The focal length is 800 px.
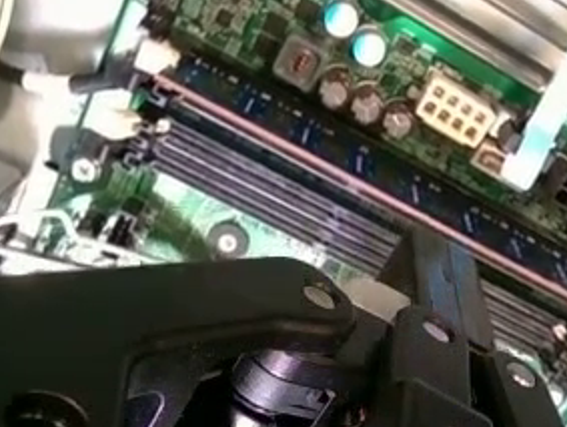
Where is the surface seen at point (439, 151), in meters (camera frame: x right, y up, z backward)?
(0.043, 0.017, -0.217)

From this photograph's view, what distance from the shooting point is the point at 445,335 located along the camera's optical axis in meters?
0.122

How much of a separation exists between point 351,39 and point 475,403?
11.6 cm

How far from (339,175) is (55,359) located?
12.2 cm

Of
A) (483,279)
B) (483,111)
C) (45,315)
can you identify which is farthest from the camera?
(483,279)

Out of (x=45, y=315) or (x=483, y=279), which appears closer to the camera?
(x=45, y=315)

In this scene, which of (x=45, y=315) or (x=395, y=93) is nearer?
(x=45, y=315)

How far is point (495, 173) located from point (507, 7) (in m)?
0.045

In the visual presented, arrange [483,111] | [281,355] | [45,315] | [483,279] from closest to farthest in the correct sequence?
[45,315]
[281,355]
[483,111]
[483,279]

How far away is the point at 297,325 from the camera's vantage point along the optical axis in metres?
0.105

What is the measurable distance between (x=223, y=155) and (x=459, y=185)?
0.216 ft

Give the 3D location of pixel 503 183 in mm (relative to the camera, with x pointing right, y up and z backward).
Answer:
(61, 9, -216)

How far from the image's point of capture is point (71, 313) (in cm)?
8.7

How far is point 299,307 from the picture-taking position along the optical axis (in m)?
0.109

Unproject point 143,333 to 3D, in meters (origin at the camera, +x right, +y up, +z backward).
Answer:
(-0.015, -0.013, -0.088)

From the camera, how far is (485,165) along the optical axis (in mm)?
210

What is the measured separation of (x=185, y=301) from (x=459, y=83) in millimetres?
133

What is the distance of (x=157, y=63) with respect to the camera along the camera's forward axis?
0.199 metres

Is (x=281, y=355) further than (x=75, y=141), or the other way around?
(x=75, y=141)

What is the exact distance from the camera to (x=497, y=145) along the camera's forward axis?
8.14 inches

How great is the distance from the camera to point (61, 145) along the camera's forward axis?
0.785ft

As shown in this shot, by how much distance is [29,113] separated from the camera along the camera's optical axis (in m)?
0.238

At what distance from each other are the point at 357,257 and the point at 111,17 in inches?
3.60
